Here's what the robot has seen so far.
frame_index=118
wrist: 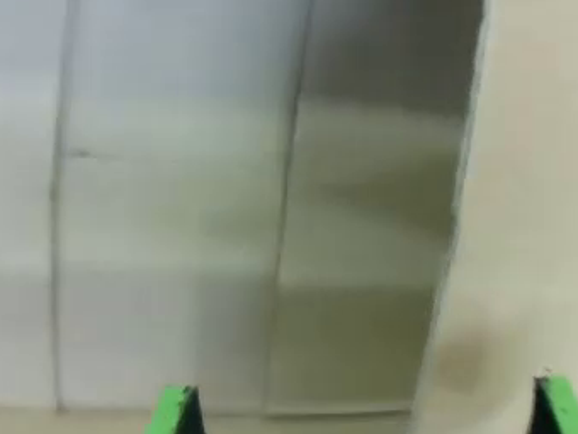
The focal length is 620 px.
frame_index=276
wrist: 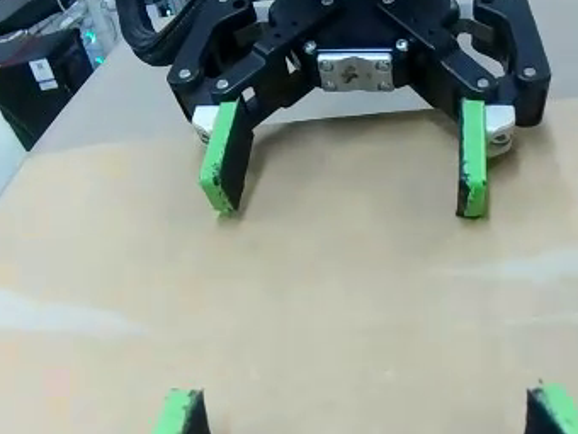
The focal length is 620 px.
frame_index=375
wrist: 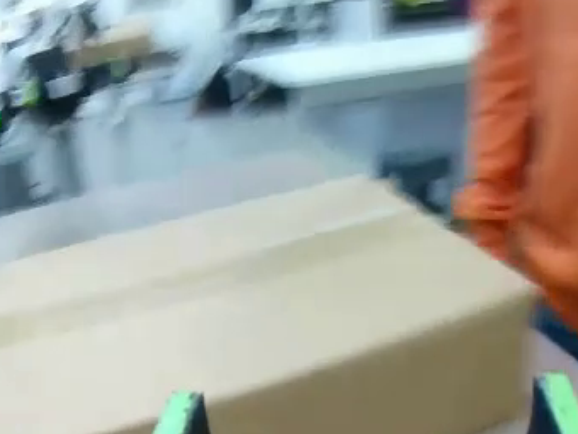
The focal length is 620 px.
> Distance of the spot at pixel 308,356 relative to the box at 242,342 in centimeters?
A string stretched from the box at 242,342 to the spot at pixel 308,356 would measure 4.0 cm.
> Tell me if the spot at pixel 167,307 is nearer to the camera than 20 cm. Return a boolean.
False
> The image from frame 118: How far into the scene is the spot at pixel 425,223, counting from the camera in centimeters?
The spot at pixel 425,223 has a depth from the camera of 28.8 cm.
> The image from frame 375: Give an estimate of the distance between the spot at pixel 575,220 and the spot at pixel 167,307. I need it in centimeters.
The segment joining the spot at pixel 575,220 and the spot at pixel 167,307 has a length of 35.9 cm.
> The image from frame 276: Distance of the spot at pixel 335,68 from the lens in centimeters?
The distance between the lens and the spot at pixel 335,68 is 24.3 cm.
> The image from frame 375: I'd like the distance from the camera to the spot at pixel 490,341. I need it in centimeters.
The scene depth at the spot at pixel 490,341 is 34.4 cm.
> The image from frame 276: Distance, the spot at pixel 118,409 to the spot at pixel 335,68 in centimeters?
A string stretched from the spot at pixel 118,409 to the spot at pixel 335,68 would measure 15.4 cm.
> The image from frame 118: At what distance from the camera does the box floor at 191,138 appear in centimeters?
From where the picture was taken, the box floor at 191,138 is about 25.8 cm away.
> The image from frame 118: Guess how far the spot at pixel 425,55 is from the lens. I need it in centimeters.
Along the camera's viewing axis, the spot at pixel 425,55 is 26.5 cm out.
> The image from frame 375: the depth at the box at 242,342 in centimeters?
Relative to the camera, the box at 242,342 sits at a depth of 33.1 cm.
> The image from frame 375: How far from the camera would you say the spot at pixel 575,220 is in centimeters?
The distance from the camera to the spot at pixel 575,220 is 50.8 cm.
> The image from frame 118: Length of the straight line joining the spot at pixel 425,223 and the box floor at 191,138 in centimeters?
The distance separating the spot at pixel 425,223 and the box floor at 191,138 is roughly 11.6 cm.
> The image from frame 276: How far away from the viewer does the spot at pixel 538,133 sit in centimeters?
The z-distance from the camera to the spot at pixel 538,133 is 23.4 cm.
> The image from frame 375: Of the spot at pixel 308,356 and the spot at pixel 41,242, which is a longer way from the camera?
Depth comparison of the spot at pixel 308,356 and the spot at pixel 41,242: the farther is the spot at pixel 41,242.
